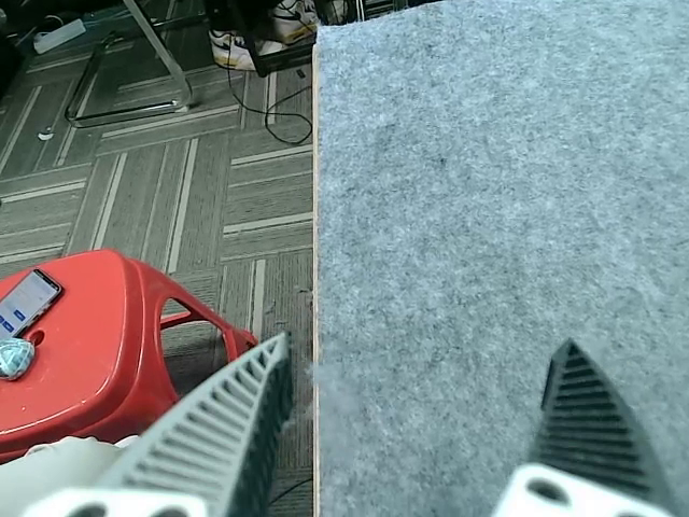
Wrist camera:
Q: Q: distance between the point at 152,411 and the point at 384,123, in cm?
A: 50.2 cm.
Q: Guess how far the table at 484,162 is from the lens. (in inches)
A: 11.1 in.
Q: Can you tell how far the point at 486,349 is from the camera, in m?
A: 0.225 m.
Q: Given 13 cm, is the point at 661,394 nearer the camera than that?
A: No.
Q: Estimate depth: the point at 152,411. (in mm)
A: 629 mm.
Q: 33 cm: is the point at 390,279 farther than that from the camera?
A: No.
